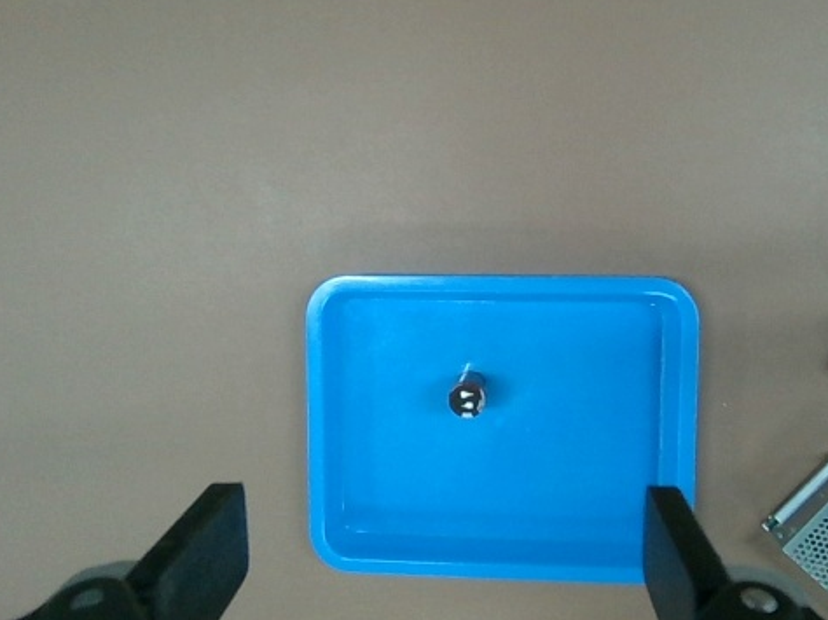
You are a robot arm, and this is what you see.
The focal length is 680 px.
Does the blue tray fit in 20 centimeters of space side to side? Answer yes or no. -> no
In this picture, how far from the camera is the blue tray? Answer in centimetres. Digits only. -> 61.1
